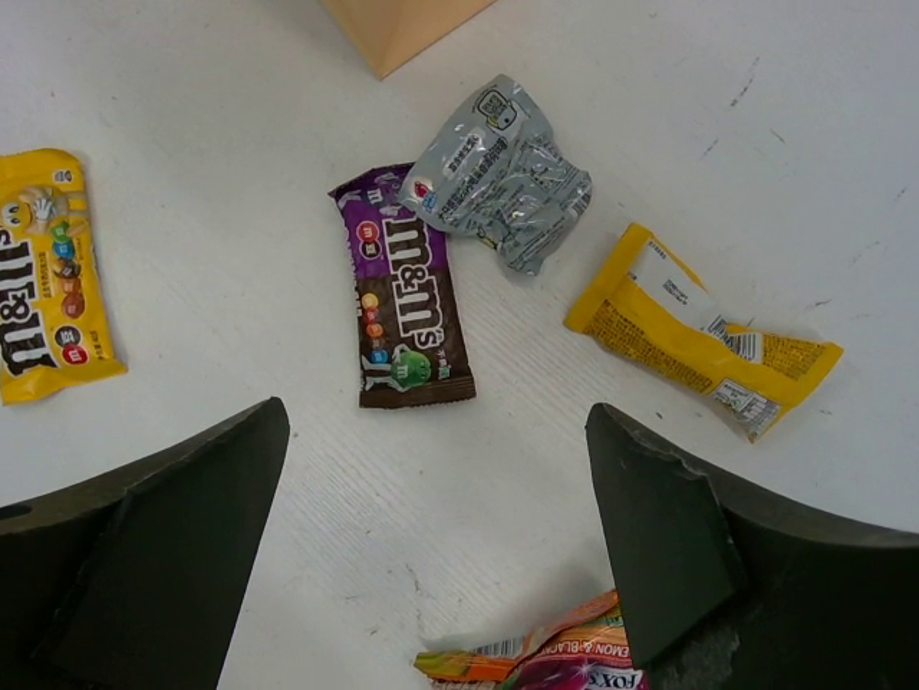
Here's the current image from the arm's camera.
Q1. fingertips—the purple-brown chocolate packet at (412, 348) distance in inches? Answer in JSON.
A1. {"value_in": 6.1}

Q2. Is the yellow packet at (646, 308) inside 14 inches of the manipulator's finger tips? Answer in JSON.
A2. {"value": true}

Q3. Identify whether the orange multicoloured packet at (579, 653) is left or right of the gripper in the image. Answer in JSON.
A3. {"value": "right"}

